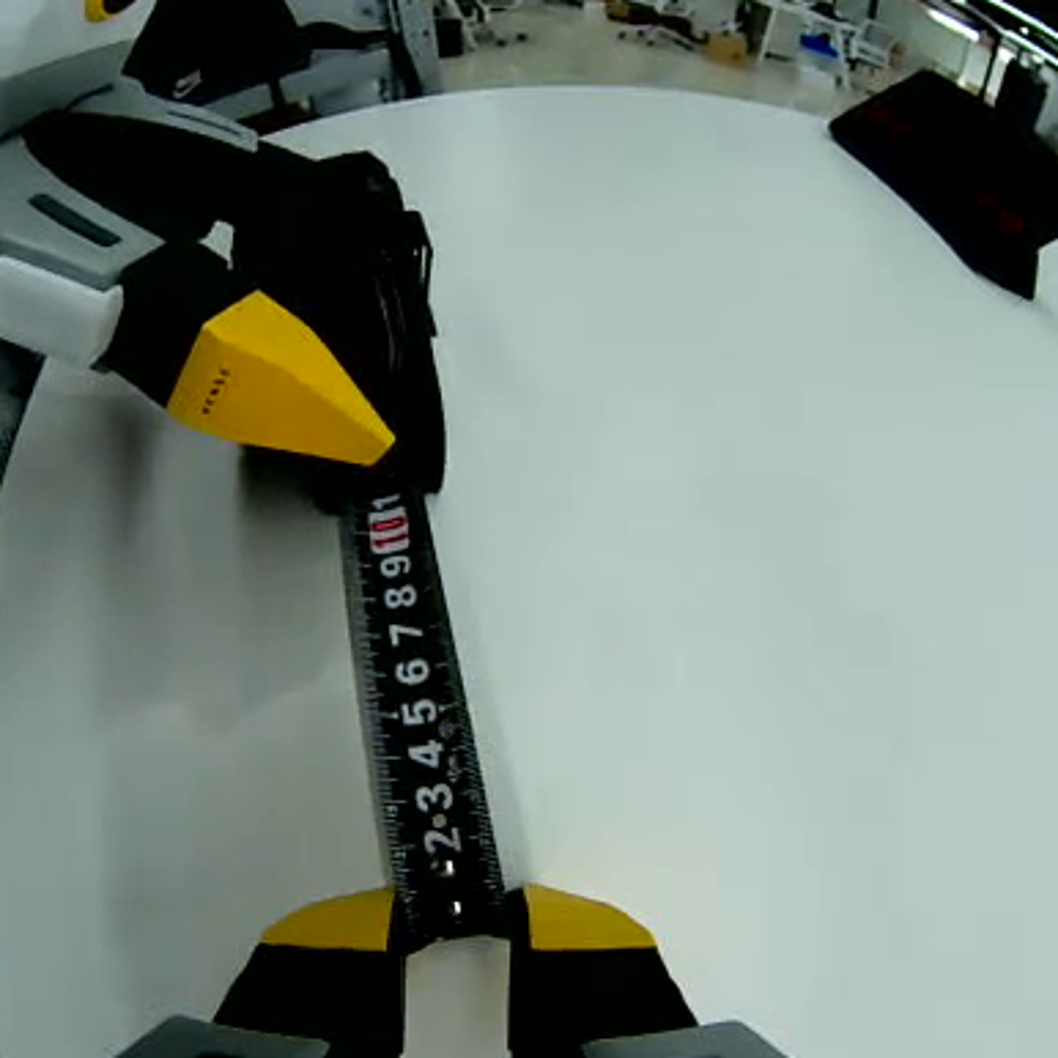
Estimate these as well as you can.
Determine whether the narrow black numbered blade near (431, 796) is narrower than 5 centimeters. yes
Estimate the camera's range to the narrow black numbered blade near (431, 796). 11.4 centimeters
